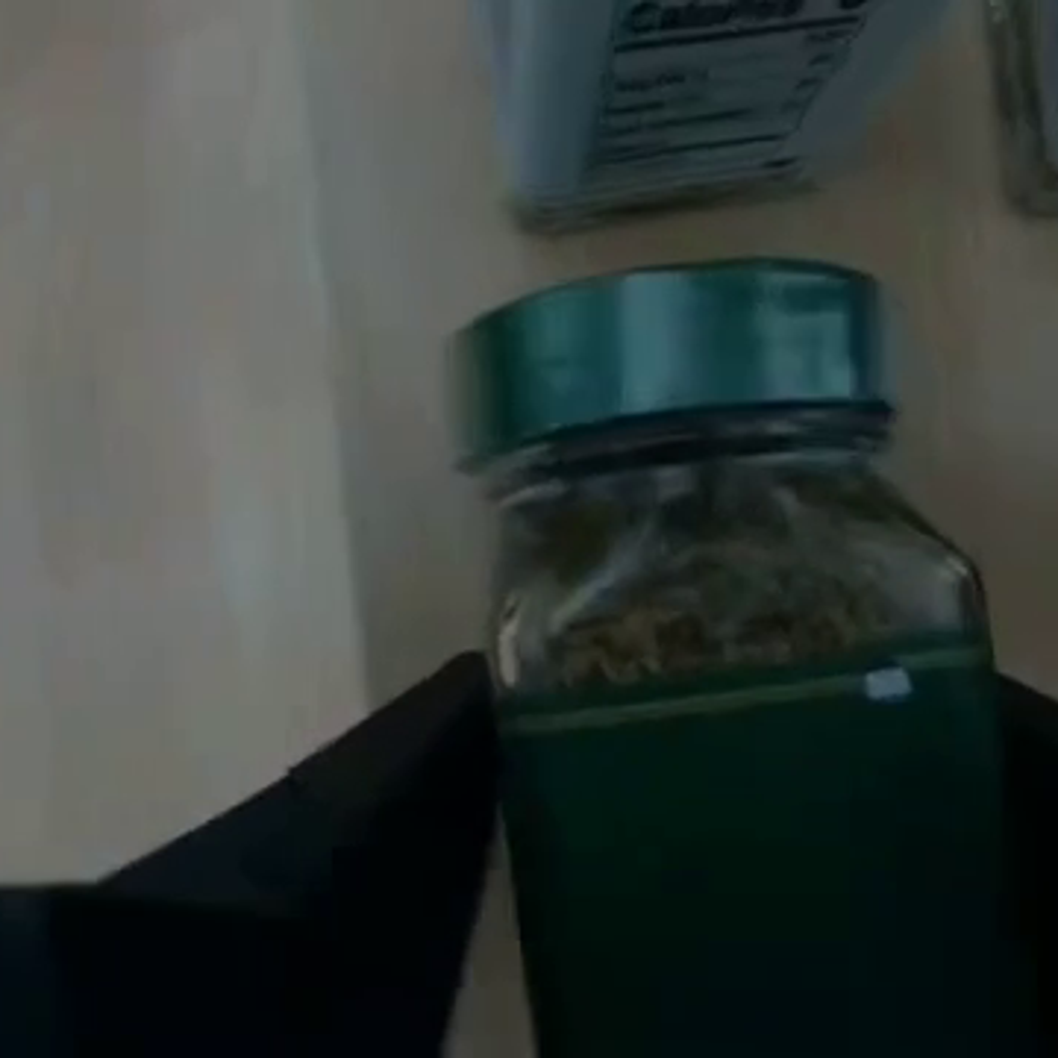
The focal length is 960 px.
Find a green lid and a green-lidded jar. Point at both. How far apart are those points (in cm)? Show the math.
Green lid: pixel (727, 333), depth ≈ 7.7 cm
Green-lidded jar: pixel (742, 650), depth ≈ 7.5 cm
Gap across the image ≈ 2.5 cm
Depth gap = 7.7 − 7.5 = 0.2 cm
Total distance = √(gap across the image² + depth gap²) = √(2.5² + 0.2²) = 2.5 cm
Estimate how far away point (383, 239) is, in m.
0.127
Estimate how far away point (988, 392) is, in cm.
12.6
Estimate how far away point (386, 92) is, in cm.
12.8
